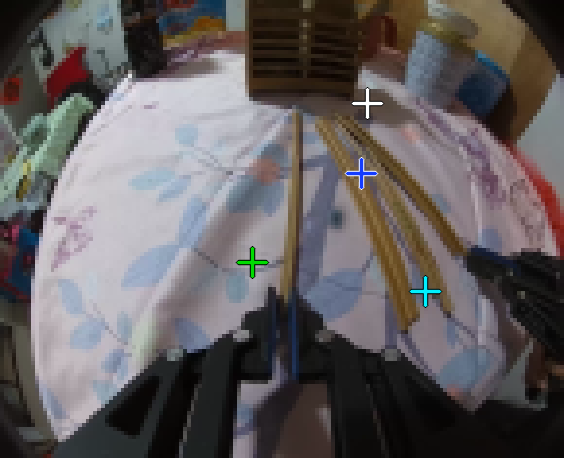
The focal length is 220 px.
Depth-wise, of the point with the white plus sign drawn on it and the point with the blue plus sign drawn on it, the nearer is the point with the blue plus sign drawn on it.
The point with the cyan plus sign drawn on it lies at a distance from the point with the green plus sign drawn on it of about thirteen centimetres.
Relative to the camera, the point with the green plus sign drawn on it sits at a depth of fourteen centimetres.
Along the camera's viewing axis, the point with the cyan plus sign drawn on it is thirteen centimetres out.
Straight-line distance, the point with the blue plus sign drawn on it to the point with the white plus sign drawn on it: fifteen centimetres.
